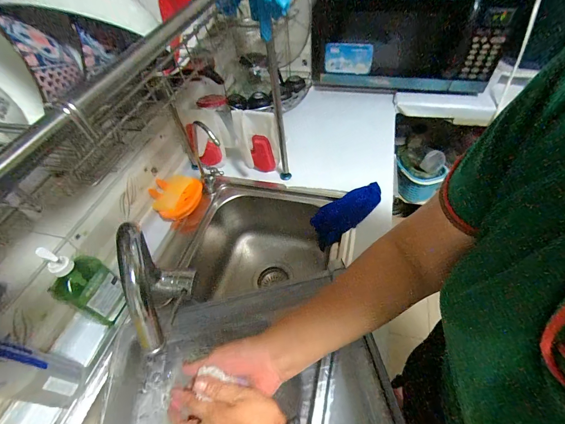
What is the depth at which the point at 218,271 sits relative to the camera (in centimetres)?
82.2

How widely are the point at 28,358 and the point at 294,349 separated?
0.38m

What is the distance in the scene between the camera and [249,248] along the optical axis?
2.747 feet

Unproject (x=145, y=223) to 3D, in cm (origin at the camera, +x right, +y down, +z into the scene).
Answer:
(-32.0, 2.6, 66.9)

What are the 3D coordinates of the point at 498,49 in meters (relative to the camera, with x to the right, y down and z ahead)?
(0.576, -0.434, 0.766)

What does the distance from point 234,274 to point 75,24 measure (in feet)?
2.12

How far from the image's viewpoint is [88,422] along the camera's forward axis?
1.610ft

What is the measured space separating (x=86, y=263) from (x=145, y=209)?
0.691 feet

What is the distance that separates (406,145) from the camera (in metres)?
1.16

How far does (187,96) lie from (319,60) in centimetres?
43.6

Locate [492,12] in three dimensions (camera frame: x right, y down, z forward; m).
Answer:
(0.511, -0.485, 0.700)

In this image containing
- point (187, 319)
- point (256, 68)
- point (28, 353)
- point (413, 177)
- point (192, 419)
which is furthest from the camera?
point (413, 177)

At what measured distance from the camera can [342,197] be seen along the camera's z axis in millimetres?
687

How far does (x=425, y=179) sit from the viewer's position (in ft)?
3.67

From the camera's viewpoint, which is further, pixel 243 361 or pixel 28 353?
pixel 28 353

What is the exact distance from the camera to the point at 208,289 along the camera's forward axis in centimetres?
79.5

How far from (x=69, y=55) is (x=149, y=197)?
42.5cm

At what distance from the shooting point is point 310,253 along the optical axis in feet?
2.67

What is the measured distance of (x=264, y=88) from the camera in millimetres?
1065

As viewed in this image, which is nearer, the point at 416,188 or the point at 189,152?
the point at 189,152

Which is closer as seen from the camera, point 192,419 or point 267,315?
point 192,419

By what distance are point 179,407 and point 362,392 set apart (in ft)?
0.89

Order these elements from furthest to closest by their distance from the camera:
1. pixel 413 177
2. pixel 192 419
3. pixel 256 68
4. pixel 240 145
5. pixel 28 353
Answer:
pixel 413 177 → pixel 256 68 → pixel 240 145 → pixel 28 353 → pixel 192 419
